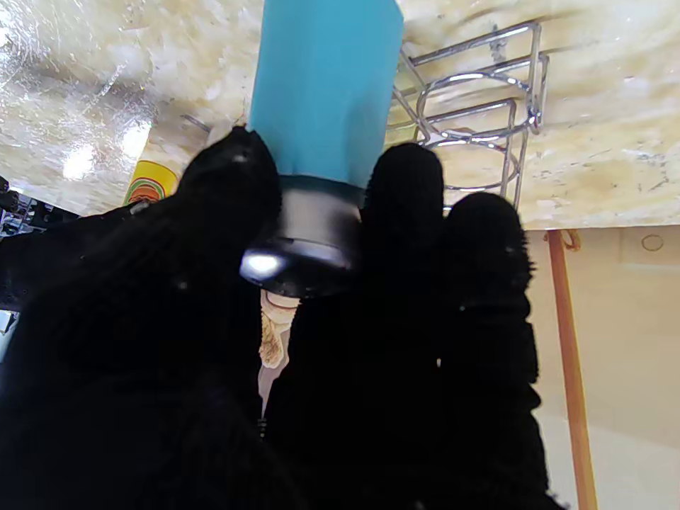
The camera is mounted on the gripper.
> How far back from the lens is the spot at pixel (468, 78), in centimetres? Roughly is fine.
around 22 cm
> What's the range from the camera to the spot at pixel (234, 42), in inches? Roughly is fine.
around 9 in
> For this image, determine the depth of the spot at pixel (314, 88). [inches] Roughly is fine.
around 4 in
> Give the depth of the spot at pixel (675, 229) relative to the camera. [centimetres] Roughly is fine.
around 35 cm
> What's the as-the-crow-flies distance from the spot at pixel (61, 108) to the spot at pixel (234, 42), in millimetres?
around 226 mm
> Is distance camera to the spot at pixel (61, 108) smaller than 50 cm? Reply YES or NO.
YES
